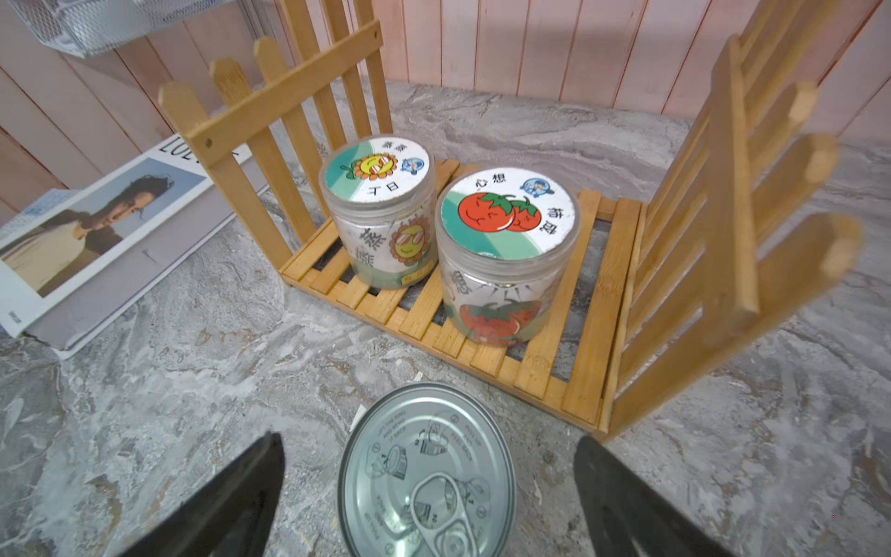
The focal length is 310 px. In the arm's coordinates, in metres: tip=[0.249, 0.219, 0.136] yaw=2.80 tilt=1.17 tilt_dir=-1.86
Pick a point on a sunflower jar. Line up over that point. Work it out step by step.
Sunflower jar: pixel (376, 177)
Spot straight below the gripper: (442, 482)
Gap right in the picture ≈ -0.039 m
Gap up in the picture ≈ 0.163 m
Picture right, in the arm's axes = (cos(yaw), sin(yaw)) = (cos(2.80), sin(2.80)) = (-0.942, 0.335)
Picture up, in the arm's axes = (-sin(yaw), cos(yaw)) = (-0.335, -0.942)
Move = gap right × picture right + gap up × picture up = -0.039 × (-0.942, 0.335) + 0.163 × (-0.335, -0.942) = (-0.018, -0.167) m
Goal = tip + move = (0.249, 0.219) + (-0.018, -0.167) = (0.231, 0.052) m
Length of the move = √((-0.018)² + (-0.167)²) = 0.168 m
Lined up already (within 0.02 m)? 0.168 ≥ 0.02, so no
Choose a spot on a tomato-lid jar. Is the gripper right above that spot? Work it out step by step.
Tomato-lid jar: pixel (506, 213)
Spot straight below the gripper: (442, 482)
Gap right in the picture ≈ 0.043 m
Gap up in the picture ≈ 0.119 m
Picture right, in the arm's axes = (cos(yaw), sin(yaw)) = (cos(2.80), sin(2.80)) = (-0.942, 0.335)
Picture up, in the arm's axes = (-sin(yaw), cos(yaw)) = (-0.335, -0.942)
Move = gap right × picture right + gap up × picture up = 0.043 × (-0.942, 0.335) + 0.119 × (-0.335, -0.942) = (-0.080, -0.098) m
Goal = tip + move = (0.249, 0.219) + (-0.080, -0.098) = (0.169, 0.121) m
Length of the move = √((-0.080)² + (-0.098)²) = 0.127 m
Lined up (within 0.02 m)? 0.127 ≥ 0.02, so no
